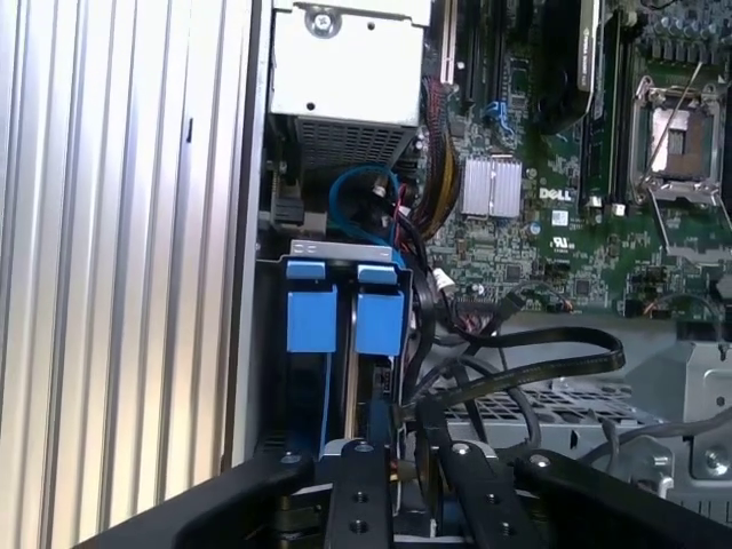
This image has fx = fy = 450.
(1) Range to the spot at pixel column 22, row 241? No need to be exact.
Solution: The camera is 32 cm from the spot at pixel column 22, row 241.
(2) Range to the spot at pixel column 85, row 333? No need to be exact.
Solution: The camera is 33 cm from the spot at pixel column 85, row 333.
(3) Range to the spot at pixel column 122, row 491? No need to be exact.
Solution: The camera is 33 cm from the spot at pixel column 122, row 491.
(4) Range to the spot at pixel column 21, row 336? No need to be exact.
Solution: The camera is 32 cm from the spot at pixel column 21, row 336.
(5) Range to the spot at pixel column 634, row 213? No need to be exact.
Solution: The camera is 36 cm from the spot at pixel column 634, row 213.
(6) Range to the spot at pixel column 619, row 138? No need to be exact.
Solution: The camera is 35 cm from the spot at pixel column 619, row 138.
